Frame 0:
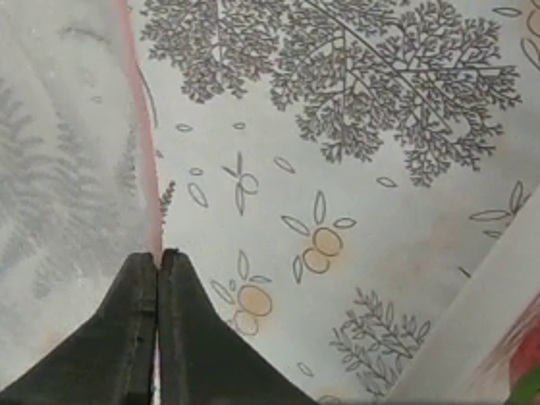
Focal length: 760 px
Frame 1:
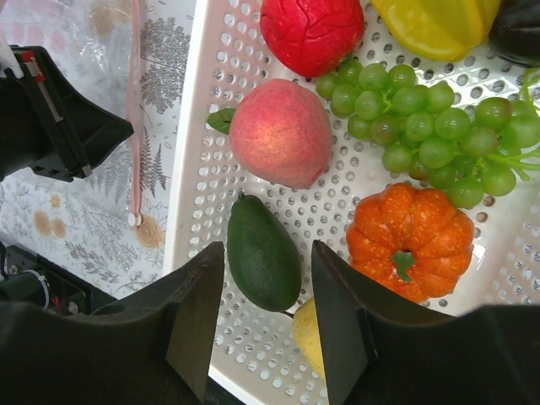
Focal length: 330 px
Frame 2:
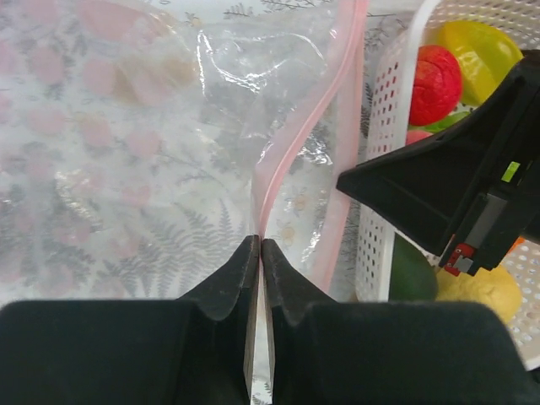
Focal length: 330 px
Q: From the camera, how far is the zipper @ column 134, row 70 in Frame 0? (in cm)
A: 26.0 centimeters
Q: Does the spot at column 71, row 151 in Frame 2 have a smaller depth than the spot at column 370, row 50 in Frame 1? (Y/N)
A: N
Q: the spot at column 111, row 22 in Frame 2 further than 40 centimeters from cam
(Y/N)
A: N
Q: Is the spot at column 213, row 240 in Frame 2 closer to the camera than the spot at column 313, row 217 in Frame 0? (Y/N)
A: N
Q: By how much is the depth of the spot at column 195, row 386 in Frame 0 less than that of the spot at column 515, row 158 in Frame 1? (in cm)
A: 10.9 centimeters
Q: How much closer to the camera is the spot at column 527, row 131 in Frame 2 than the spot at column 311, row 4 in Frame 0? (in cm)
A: 8.9 centimeters
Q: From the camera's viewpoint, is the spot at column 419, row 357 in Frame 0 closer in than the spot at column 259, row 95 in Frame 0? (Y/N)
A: Y
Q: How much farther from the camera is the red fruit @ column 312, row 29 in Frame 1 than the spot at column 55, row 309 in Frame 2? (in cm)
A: 16.4 centimeters
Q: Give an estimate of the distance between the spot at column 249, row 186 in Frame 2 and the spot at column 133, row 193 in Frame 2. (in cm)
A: 10.6 centimeters
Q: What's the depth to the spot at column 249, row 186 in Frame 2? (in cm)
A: 31.8 centimeters
